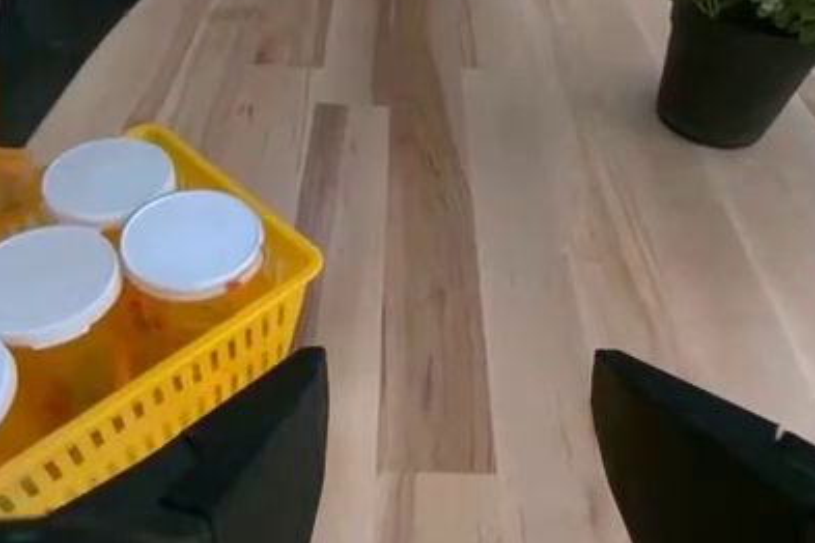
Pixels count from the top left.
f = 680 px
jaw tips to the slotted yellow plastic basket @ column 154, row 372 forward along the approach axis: 7.9 cm
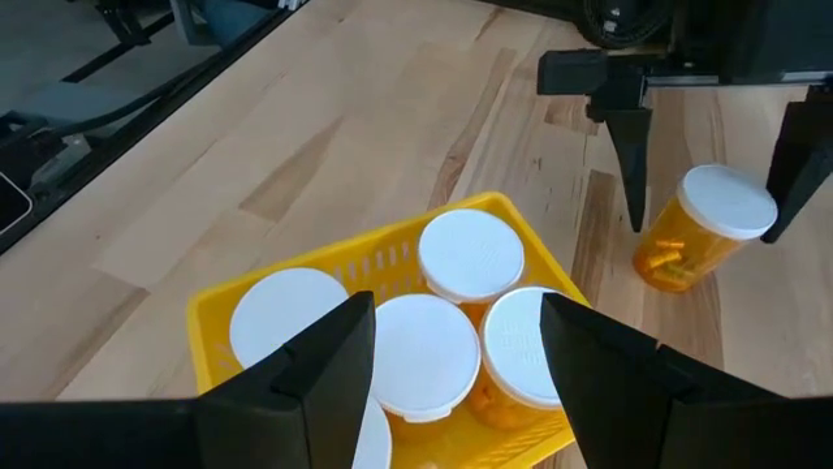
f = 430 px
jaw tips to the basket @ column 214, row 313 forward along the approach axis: 5.3 cm
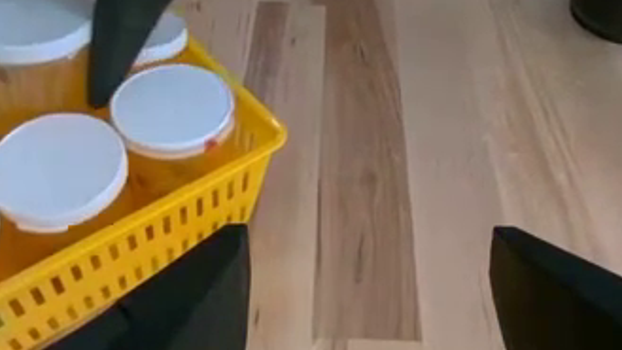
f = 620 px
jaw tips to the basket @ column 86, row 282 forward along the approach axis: 8.3 cm
